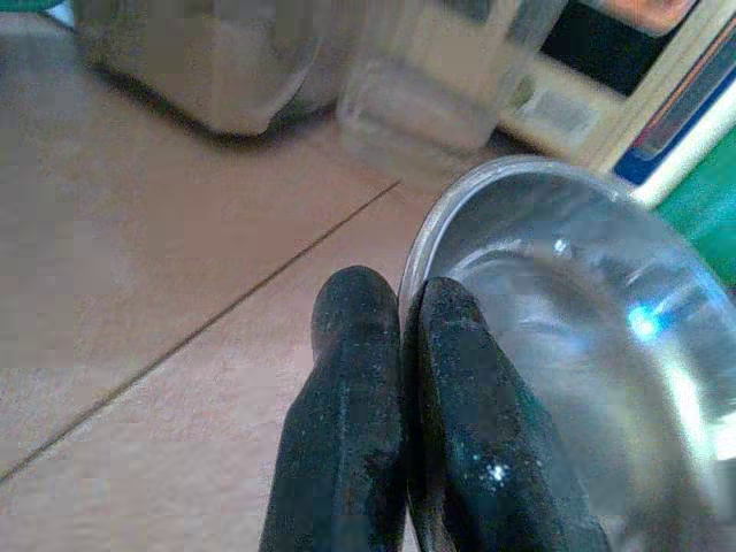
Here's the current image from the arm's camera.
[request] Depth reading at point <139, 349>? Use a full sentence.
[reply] Point <139, 349> has a depth from the camera of 0.152m.
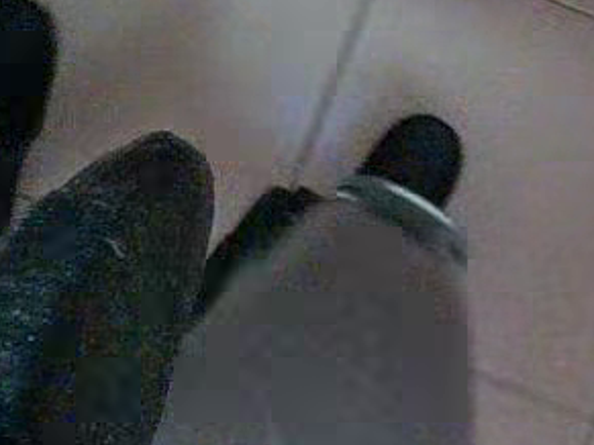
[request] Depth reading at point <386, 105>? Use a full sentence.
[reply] Point <386, 105> has a depth from the camera of 0.630m.
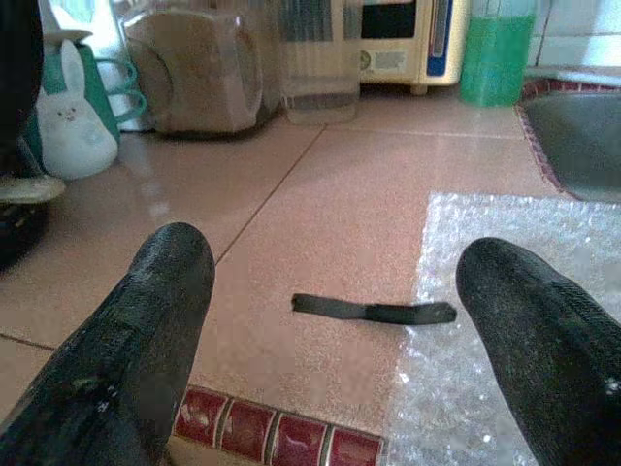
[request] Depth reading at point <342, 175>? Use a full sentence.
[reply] Point <342, 175> has a depth from the camera of 0.303m.
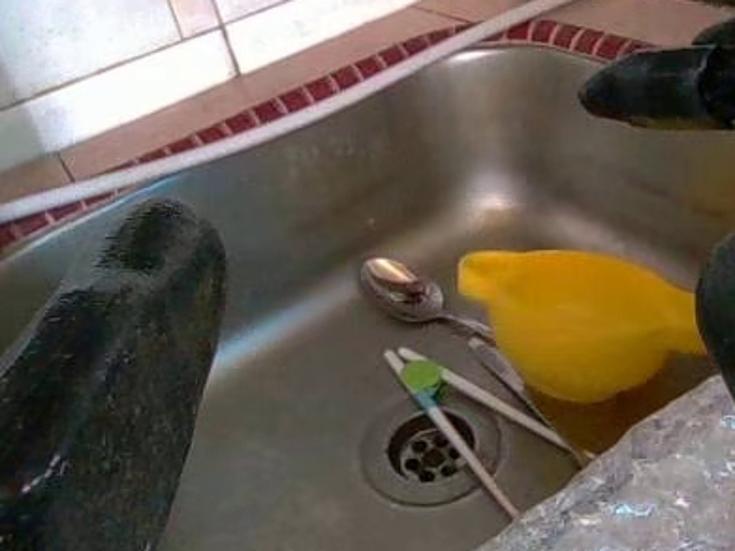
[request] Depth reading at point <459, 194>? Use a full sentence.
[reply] Point <459, 194> has a depth from the camera of 0.554m.
